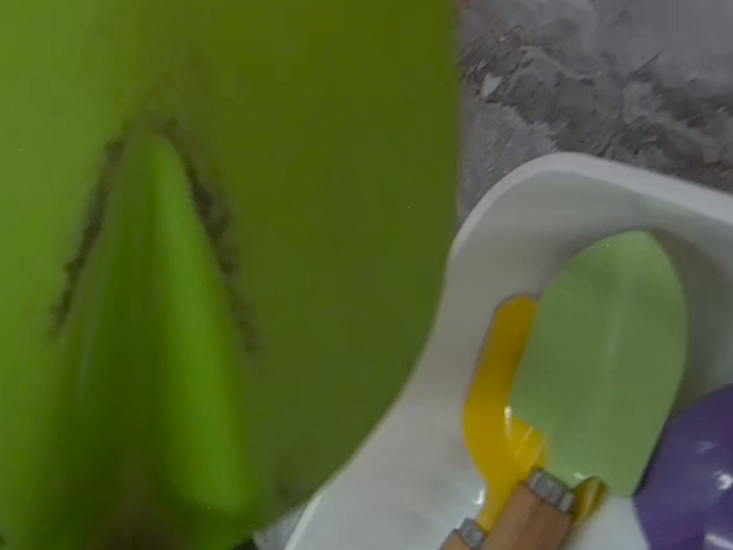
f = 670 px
Taking depth into account, the point at x=614, y=389 and the point at x=520, y=377 are 4.6 centimeters apart.
Seen from the camera, the point at x=474, y=304 lies further off than the point at x=707, y=514 by about 7.1 centimeters.
The Euclidean distance from the point at x=687, y=140 to the point at x=474, y=304 measures 12.1 centimeters.
The range from the camera to the point at x=687, y=140 is 37.1 centimeters.
The distance of the point at x=579, y=204 from the point at x=707, y=514 is about 11.3 centimeters.
Measured from the camera, the point at x=420, y=500 is 38.9 centimeters away.
The depth at the point at x=614, y=389 is 32.5 centimeters.
